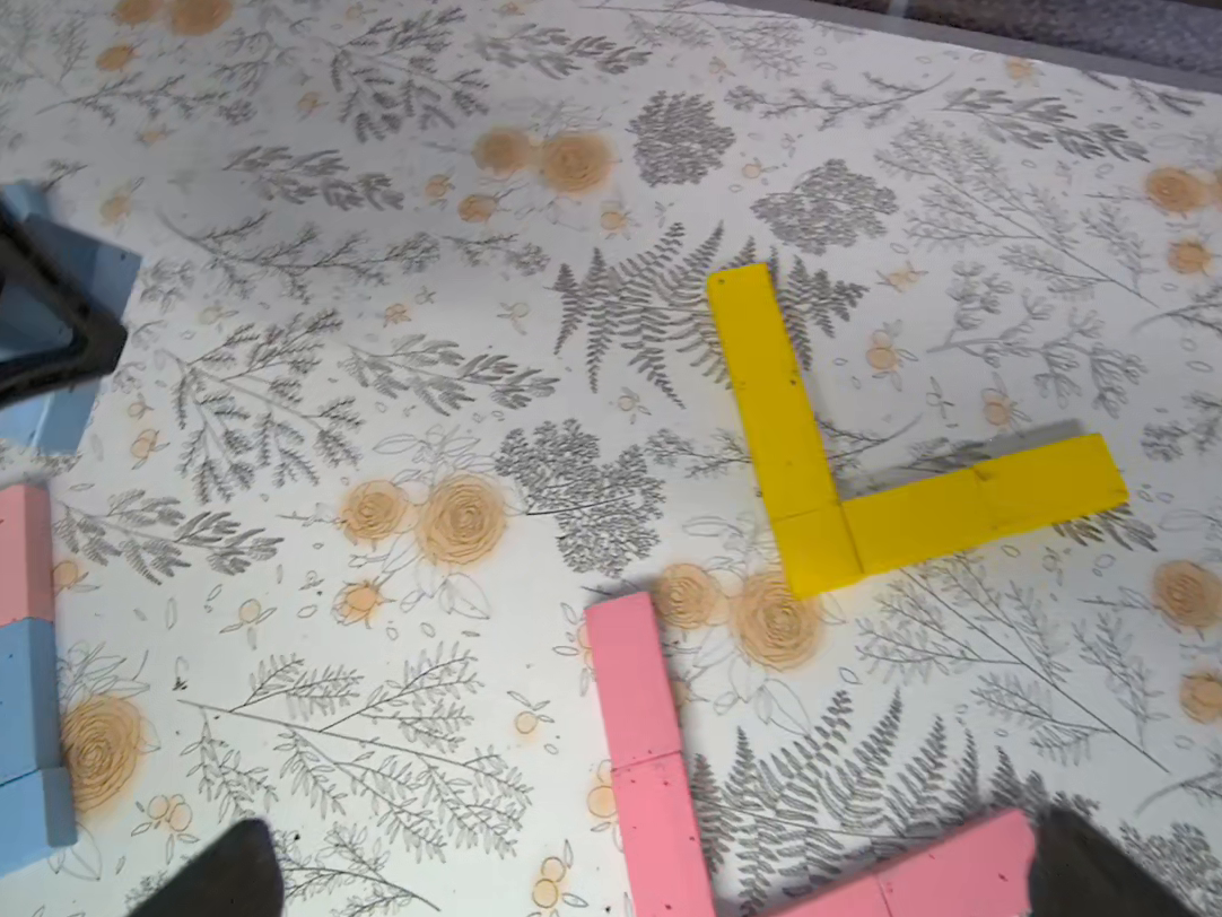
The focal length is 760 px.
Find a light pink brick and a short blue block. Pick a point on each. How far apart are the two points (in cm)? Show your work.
Light pink brick: at (0, 521), depth ≈ 34.1 cm
Short blue block: at (23, 812), depth ≈ 29.6 cm
Offset across the image ≈ 11.1 cm
Depth offset = 34.1 - 29.6 = 4.5 cm
Distance = √(offset across the image² + depth offset²) = √(11.1² + 4.5²) = 12.0 cm
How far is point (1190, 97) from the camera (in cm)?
42.9
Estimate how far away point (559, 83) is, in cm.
44.6
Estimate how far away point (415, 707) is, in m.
0.321
